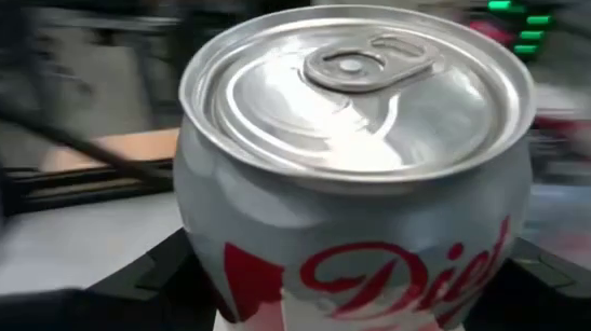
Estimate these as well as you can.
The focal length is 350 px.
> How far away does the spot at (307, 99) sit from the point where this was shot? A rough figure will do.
7 cm from the camera.
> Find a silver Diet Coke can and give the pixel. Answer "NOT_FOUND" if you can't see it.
(351, 183)
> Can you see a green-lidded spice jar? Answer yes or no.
No
